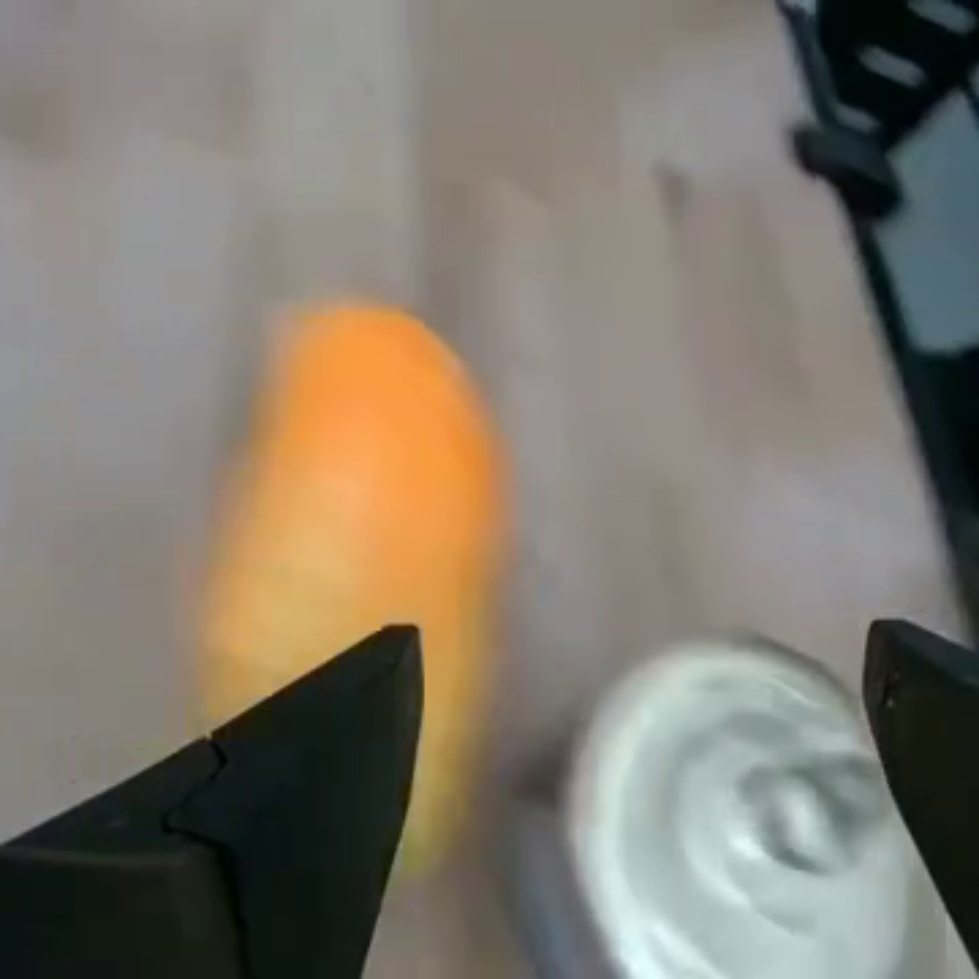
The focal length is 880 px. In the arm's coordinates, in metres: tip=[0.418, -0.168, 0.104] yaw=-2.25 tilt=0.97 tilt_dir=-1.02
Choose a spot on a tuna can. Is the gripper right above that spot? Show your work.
Tuna can: pixel (732, 814)
Going straight down, the gripper lands at: (461, 770)
Offset right in the image ≈ 0.054 m
Offset up in the image ≈ -0.004 m
Image right, in the arm's axes = (cos(yaw), sin(yaw)) = (cos(-2.25), sin(-2.25)) = (-0.628, -0.778)
Image up, in the arm's axes = (-sin(yaw), cos(yaw)) = (0.778, -0.628)
Move = offset right * image right + offset up * image up = 0.054 * (-0.628, -0.778) + (-0.004) * (0.778, -0.628) = (-0.037, -0.040) m
Target = tip + move = (0.418, -0.168) + (-0.037, -0.040) = (0.381, -0.208) m
Length of the move = sqrt((-0.037)^2 + (-0.040)^2) = 0.054 m
Lined up (within 0.02 m)? 0.054 >= 0.02, so no
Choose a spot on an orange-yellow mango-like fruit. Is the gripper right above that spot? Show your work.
Orange-yellow mango-like fruit: pixel (360, 556)
Going straight down, the gripper lands at: (461, 770)
Offset right in the image ≈ -0.026 m
Offset up in the image ≈ 0.032 m
Image right, in the arm's axes = (cos(yaw), sin(yaw)) = (cos(-2.25), sin(-2.25)) = (-0.628, -0.778)
Image up, in the arm's axes = (-sin(yaw), cos(yaw)) = (0.778, -0.628)
Move = offset right * image right + offset up * image up = -0.026 * (-0.628, -0.778) + 0.032 * (0.778, -0.628) = (0.041, 0.000) m
Target = tip + move = (0.418, -0.168) + (0.041, 0.000) = (0.459, -0.168) m
Length of the move = sqrt(0.041^2 + 0.000^2) = 0.041 m
Lined up (within 0.02 m)? 0.041 >= 0.02, so no
